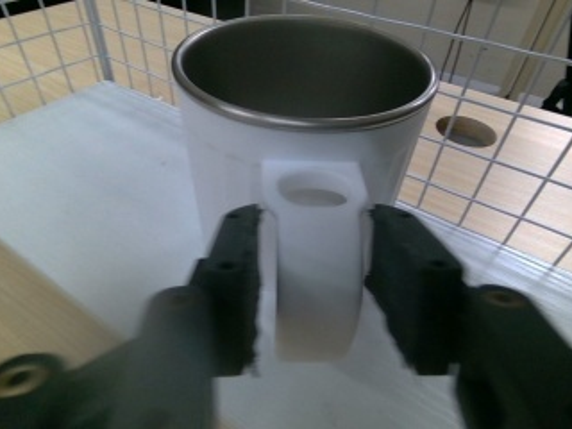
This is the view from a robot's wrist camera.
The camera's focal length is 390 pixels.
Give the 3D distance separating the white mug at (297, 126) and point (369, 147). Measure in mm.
22mm or so.
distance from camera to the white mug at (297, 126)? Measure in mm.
Somewhere near 96mm.
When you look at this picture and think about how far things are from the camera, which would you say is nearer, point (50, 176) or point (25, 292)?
Point (25, 292), by the look of it.
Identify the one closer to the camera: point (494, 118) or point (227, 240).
Point (227, 240), by the look of it.
